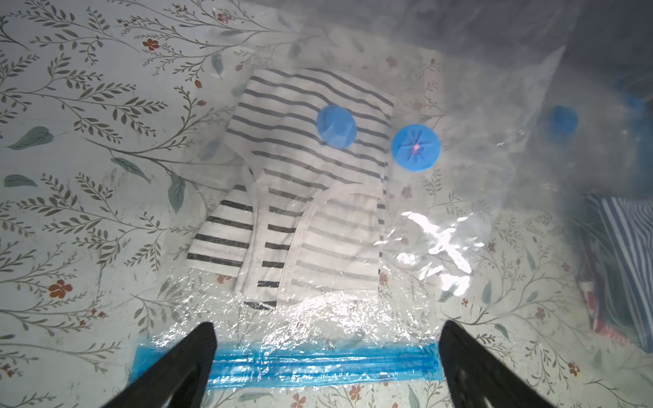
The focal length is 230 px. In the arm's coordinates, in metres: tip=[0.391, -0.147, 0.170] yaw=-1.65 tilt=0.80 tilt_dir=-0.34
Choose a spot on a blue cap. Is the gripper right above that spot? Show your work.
Blue cap: at (336, 123)
Spot straight below the gripper: (288, 300)
Error right in the image ≈ 0.052 m
Error up in the image ≈ 0.199 m
Image right, in the arm's axes = (cos(yaw), sin(yaw)) = (cos(-1.65), sin(-1.65)) = (-0.079, -0.997)
Image up, in the arm's axes = (-sin(yaw), cos(yaw)) = (0.997, -0.079)
Move = error right × image right + error up × image up = 0.052 × (-0.079, -0.997) + 0.199 × (0.997, -0.079) = (0.194, -0.068) m
New position = tip + move = (0.391, -0.147) + (0.194, -0.068) = (0.585, -0.215) m
Length of the move = √(0.194² + (-0.068)²) = 0.206 m
Lined up (within 0.02 m)? 0.206 ≥ 0.02, so no
